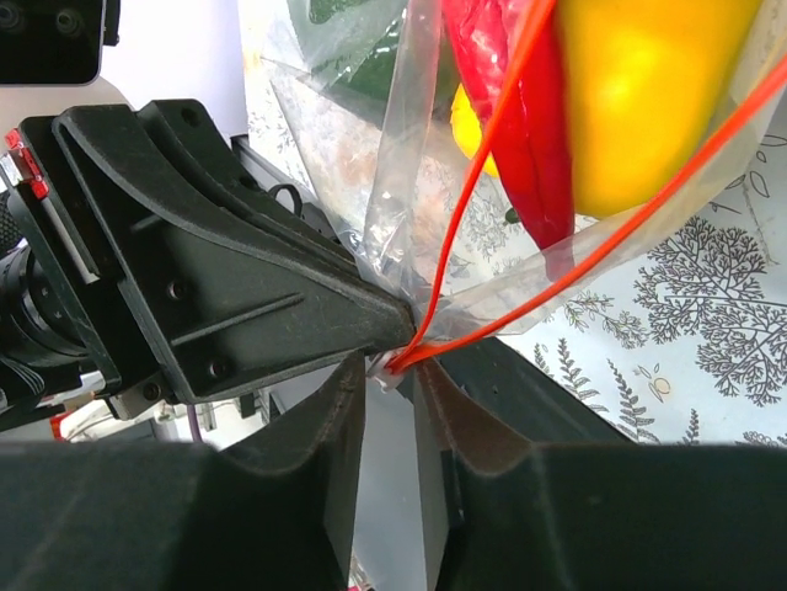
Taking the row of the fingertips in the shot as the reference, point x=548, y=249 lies above it.
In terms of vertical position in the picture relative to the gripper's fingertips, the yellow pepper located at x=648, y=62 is further up.
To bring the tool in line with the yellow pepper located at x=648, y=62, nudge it right.
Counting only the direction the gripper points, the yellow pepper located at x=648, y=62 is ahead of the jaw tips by 2.6 centimetres.
